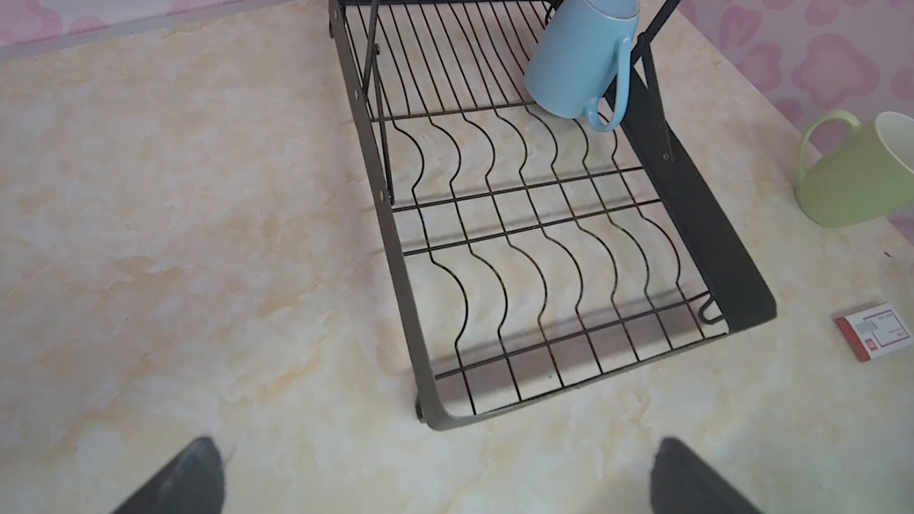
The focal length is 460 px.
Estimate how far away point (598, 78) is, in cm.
42.8
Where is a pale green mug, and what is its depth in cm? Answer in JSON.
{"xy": [893, 164], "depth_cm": 42.5}
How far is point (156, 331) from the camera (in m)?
0.322
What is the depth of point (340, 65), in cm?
47.5
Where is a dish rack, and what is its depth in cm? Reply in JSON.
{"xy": [569, 261], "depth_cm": 39.6}
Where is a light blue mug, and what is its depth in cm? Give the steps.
Location: (583, 51)
Edge pixels: (544, 32), (630, 63)
Size in pixels = √((630 - 544)² + (63 - 32)²) = 91 px
Actual size ≈ 8.2 cm
Distance from the camera = focal length × actual size / size in pixels = 460 × 8.2 / 91 = 41.5 cm
